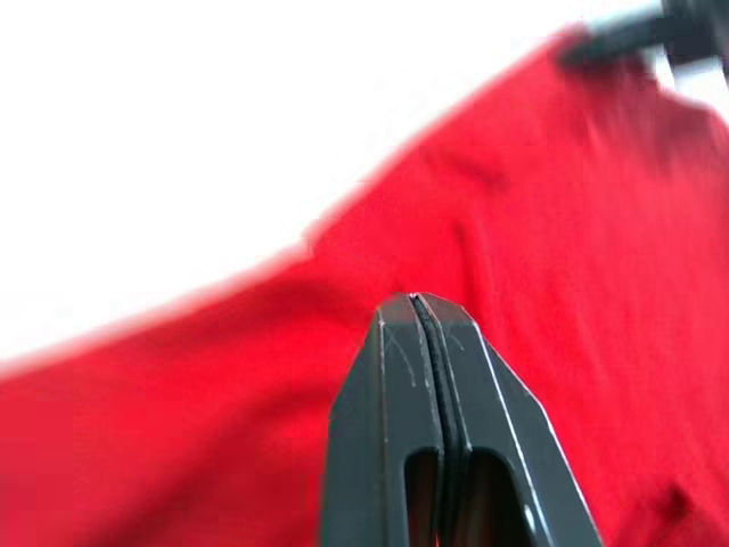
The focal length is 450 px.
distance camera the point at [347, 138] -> ~22 centimetres
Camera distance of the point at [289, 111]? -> ~22 centimetres
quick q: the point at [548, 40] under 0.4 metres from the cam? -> Yes
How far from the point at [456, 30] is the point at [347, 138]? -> ~13 centimetres
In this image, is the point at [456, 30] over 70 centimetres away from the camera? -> No
